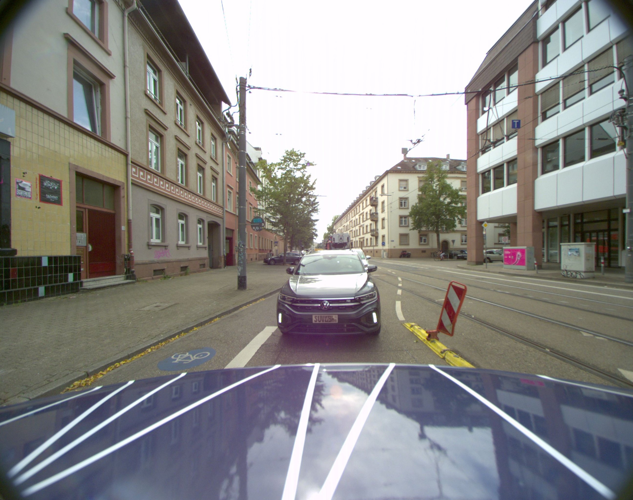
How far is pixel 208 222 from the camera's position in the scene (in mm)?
15810

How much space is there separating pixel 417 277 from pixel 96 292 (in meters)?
13.9

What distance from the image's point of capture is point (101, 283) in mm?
7466

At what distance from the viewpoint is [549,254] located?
18059mm

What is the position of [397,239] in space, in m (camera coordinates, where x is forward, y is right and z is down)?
(38.75, 13.95, -2.26)

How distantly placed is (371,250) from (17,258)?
49.1 m

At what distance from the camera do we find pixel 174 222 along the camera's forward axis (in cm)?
1184

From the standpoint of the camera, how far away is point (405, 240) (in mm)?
38980

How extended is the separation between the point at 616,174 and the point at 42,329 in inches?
828

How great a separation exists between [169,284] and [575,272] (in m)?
18.8

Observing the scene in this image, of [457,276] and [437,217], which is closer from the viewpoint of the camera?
[457,276]

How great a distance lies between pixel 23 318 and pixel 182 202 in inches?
348

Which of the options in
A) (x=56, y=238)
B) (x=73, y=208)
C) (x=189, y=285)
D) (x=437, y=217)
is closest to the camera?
(x=56, y=238)

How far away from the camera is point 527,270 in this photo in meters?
14.1

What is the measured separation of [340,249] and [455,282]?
1359 cm

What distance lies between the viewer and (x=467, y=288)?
356 inches

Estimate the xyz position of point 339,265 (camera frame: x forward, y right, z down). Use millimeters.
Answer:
(5270, 506, 309)

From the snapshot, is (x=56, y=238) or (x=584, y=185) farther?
(x=584, y=185)

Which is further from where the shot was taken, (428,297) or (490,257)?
(490,257)

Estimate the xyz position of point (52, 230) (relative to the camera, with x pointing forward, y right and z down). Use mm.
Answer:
(6179, -7374, -606)

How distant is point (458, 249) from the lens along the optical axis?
128 feet

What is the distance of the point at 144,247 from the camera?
31.6ft

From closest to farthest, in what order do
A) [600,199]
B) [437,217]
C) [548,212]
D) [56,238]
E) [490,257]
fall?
[56,238]
[600,199]
[548,212]
[490,257]
[437,217]
